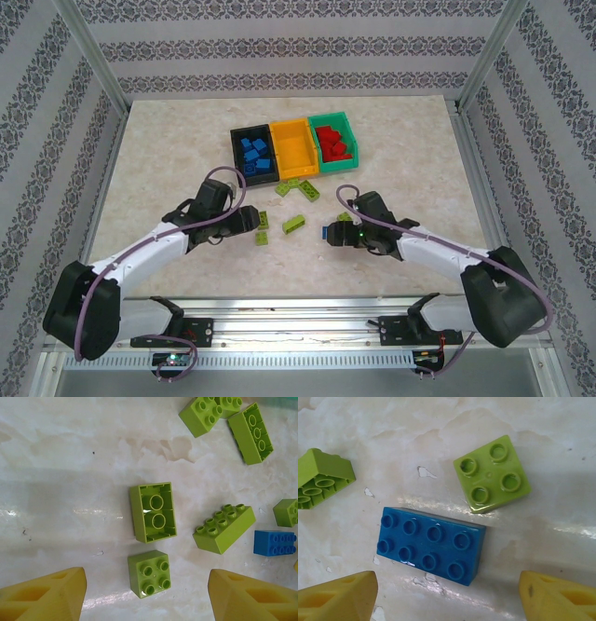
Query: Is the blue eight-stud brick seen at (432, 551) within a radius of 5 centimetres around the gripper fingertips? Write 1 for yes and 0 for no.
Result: 1
